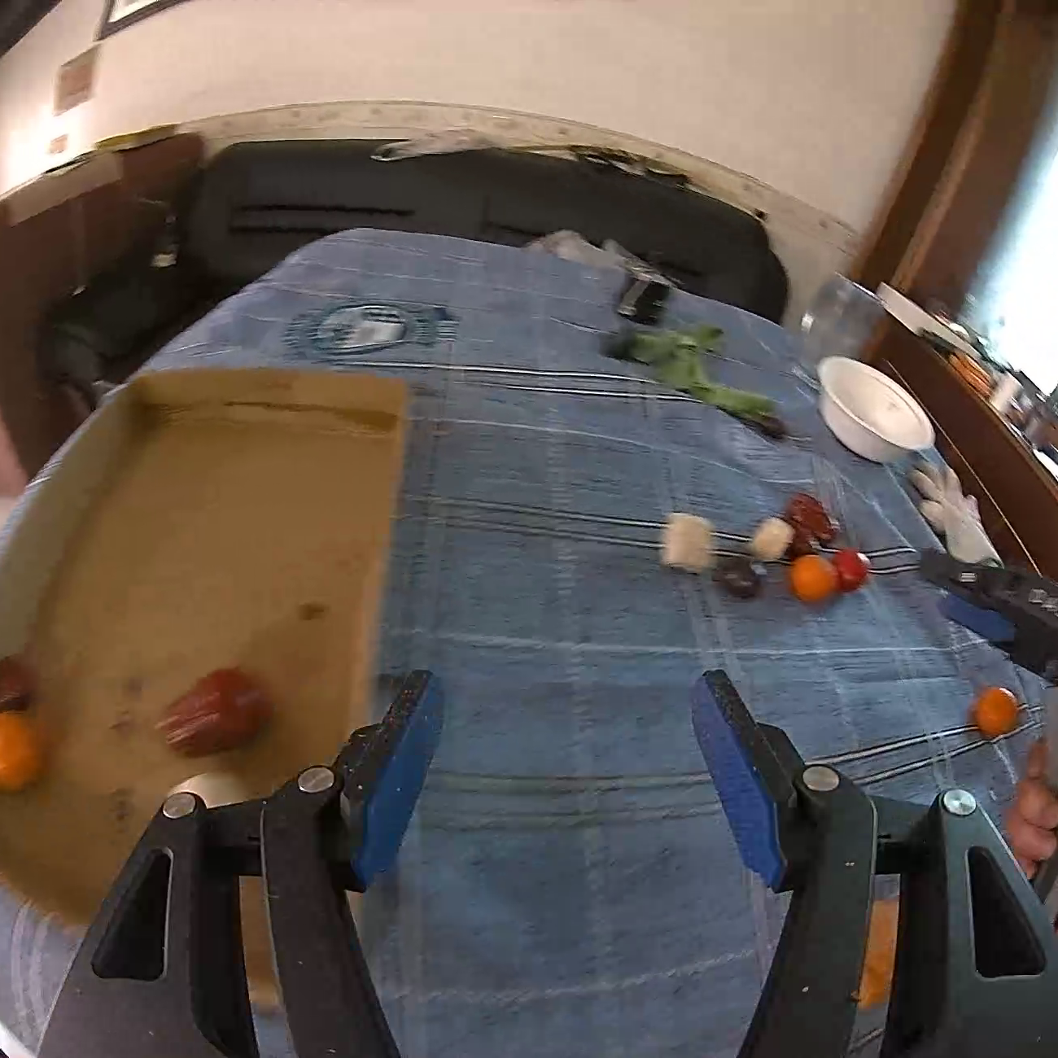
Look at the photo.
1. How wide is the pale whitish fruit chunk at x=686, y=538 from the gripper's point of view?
Roughly 0.029 m.
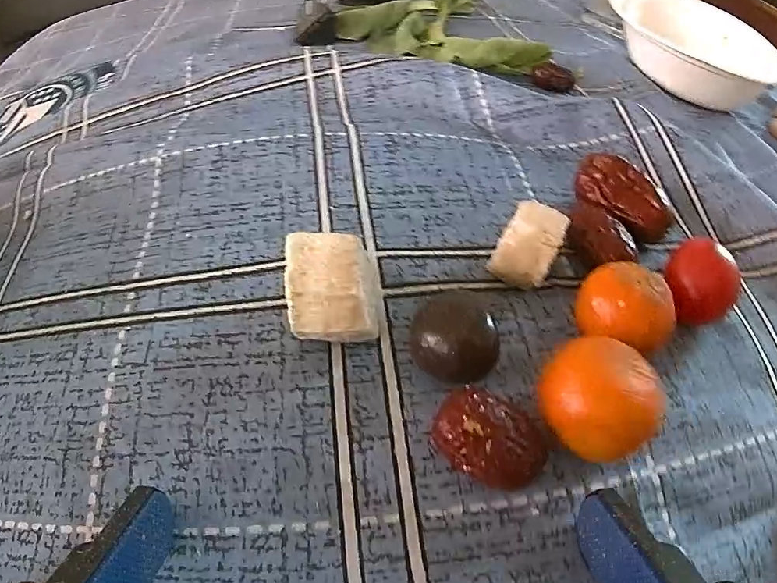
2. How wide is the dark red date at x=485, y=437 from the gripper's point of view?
Roughly 0.020 m.
